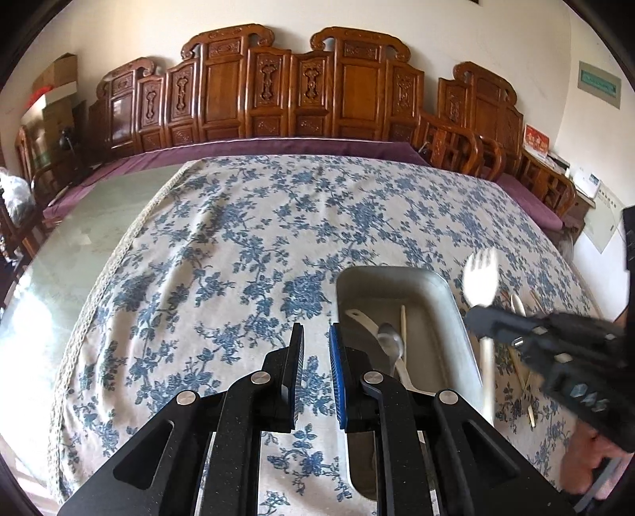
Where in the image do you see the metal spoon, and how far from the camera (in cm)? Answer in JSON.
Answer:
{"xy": [391, 343], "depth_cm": 23.3}

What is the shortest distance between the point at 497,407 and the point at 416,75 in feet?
4.713

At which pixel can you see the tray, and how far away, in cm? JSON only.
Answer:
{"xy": [453, 306], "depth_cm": 21.7}

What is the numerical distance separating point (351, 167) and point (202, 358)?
52.4 centimetres

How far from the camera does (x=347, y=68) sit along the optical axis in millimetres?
917

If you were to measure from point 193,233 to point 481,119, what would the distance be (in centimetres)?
159.9

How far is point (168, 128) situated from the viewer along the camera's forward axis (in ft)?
3.329

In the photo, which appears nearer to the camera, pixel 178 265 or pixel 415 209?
pixel 178 265

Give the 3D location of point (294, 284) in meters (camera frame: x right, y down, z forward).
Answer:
(-0.027, 0.017, 0.292)

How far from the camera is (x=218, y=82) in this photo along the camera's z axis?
91.5 centimetres

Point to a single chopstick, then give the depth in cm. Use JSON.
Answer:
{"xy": [403, 324], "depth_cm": 25.5}

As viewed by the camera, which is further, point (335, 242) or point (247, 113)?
point (247, 113)

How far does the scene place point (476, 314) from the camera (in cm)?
12.4

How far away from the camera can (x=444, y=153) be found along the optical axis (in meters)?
0.857

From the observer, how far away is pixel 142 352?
0.208 meters

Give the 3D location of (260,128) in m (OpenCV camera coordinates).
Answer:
(-0.294, -0.727, 1.080)

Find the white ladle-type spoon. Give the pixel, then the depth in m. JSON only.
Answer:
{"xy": [367, 324], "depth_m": 0.248}

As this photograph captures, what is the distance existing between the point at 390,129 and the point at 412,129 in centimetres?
12.8

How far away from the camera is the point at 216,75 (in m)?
0.890

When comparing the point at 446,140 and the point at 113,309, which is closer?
the point at 113,309

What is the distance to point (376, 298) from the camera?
0.896ft

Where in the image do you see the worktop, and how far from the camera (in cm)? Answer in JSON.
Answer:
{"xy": [238, 258], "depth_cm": 31.8}
